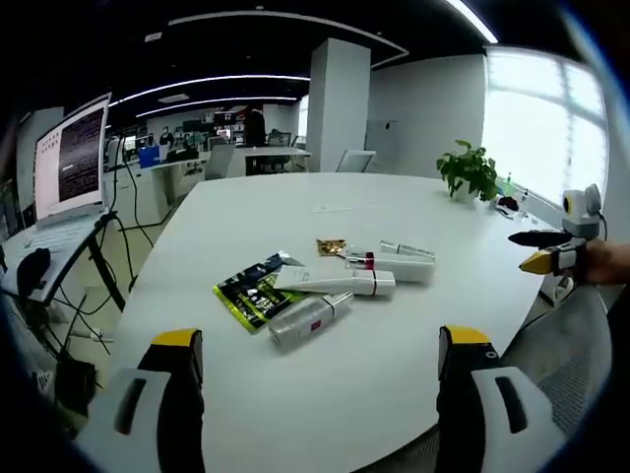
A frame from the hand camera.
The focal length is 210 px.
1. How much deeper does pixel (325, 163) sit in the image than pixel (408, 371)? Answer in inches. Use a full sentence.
The camera's distance to pixel (325, 163) is greater than its distance to pixel (408, 371) by 108.2 inches.
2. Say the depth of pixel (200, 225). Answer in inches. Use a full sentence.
The camera is separated from pixel (200, 225) by 20.0 inches.
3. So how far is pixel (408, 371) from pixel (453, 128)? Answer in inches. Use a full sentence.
distance from pixel (408, 371) to pixel (453, 128) is roughly 118.2 inches
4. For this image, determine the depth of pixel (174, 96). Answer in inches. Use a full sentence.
The photo places pixel (174, 96) at a depth of 147.3 inches.
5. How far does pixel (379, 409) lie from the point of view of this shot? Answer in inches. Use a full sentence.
Pixel (379, 409) is at a depth of 6.1 inches.
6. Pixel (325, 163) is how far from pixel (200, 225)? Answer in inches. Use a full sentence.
A string stretched from pixel (200, 225) to pixel (325, 163) would measure 105.6 inches.
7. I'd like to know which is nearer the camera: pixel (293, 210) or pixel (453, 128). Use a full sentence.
Of pixel (293, 210) and pixel (453, 128), the lower depth value goes to pixel (293, 210).
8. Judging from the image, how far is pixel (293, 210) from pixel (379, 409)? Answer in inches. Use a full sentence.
Going straight from pixel (293, 210) to pixel (379, 409) covers 22.1 inches.
